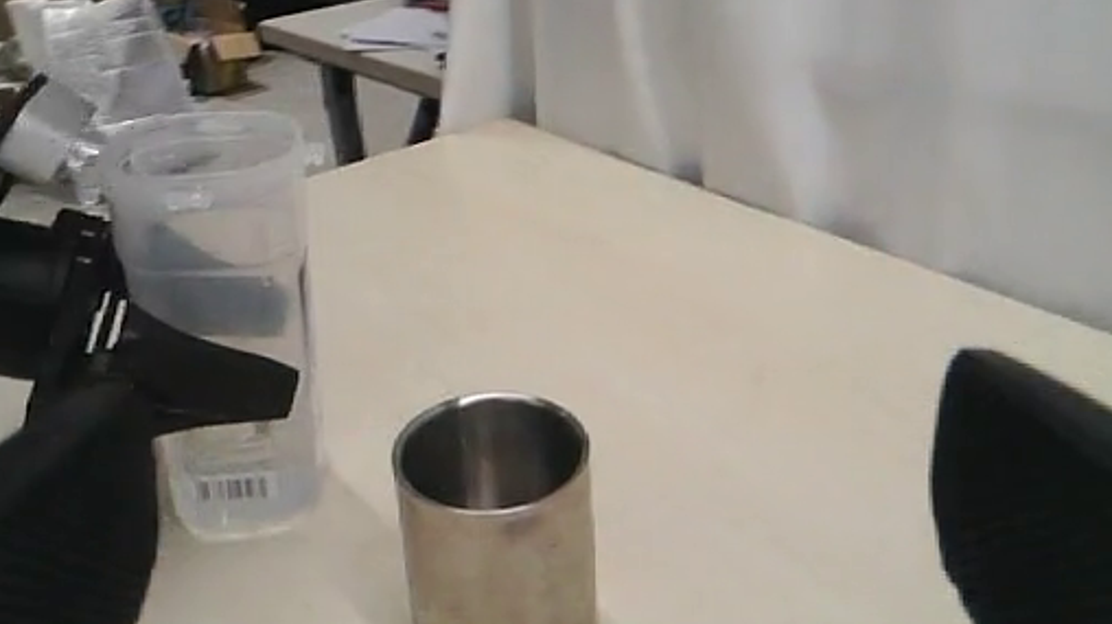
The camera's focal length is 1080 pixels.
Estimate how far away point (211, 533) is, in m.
0.461
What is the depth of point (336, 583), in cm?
43.6
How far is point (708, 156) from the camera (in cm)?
79.3
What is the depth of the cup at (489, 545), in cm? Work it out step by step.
Physical span ≈ 6.6 cm
Endpoints: (406, 551), (594, 538)
Span in pixels = √((594 - 406)² + (551 - 538)²) = 188 px
Depth = focal length · physical span / span in pixels = 1080 · 6.6 / 188 = 37.9 cm
